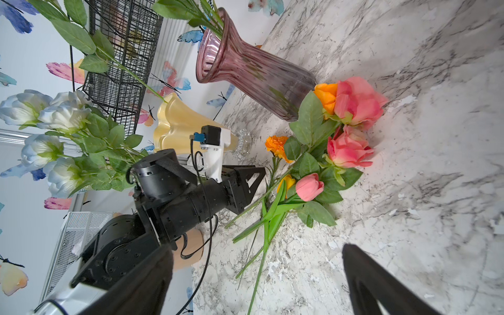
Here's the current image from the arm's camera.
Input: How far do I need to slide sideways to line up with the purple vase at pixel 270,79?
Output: 0.026 meters to the right
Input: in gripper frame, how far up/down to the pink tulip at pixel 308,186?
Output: 0.077 meters down
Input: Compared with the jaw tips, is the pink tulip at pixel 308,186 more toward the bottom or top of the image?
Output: Top
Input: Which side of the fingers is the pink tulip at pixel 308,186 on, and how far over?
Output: 0.086 meters to the right
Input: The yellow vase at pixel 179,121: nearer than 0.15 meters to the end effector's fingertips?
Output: No
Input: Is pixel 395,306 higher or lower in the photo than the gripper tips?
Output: Lower
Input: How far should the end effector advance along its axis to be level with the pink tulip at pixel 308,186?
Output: Approx. 0.169 meters
